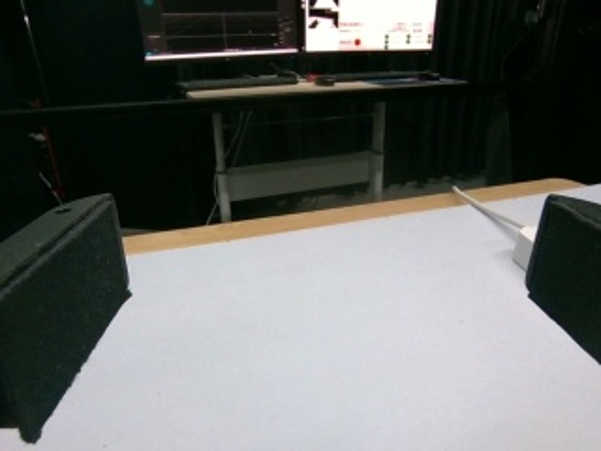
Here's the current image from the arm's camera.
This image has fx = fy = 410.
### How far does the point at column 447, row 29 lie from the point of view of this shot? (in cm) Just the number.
231.6

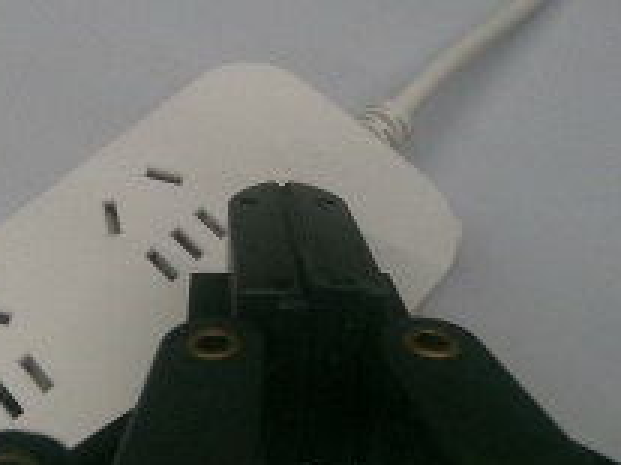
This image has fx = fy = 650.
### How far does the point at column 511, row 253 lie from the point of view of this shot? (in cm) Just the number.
17.6

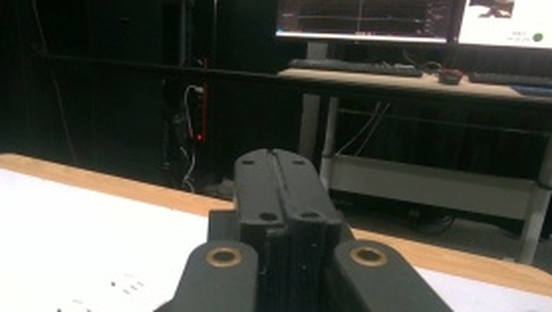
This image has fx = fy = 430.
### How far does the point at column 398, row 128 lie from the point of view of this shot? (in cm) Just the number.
215.9

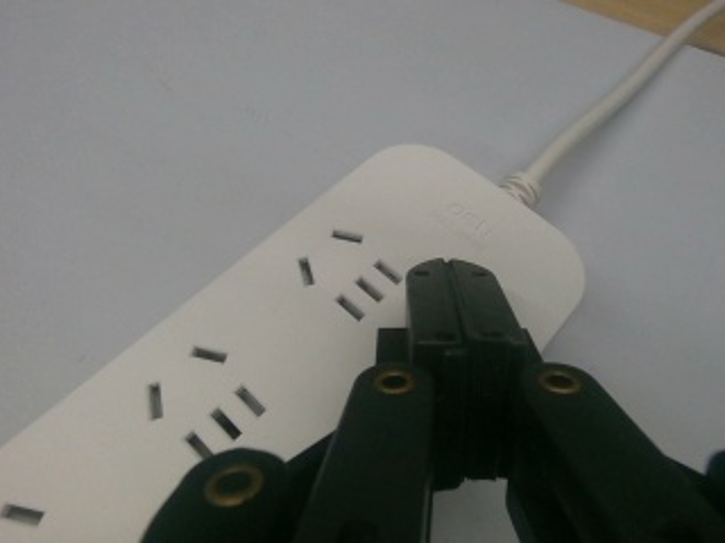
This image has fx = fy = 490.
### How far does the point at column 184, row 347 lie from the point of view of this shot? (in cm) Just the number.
11.4

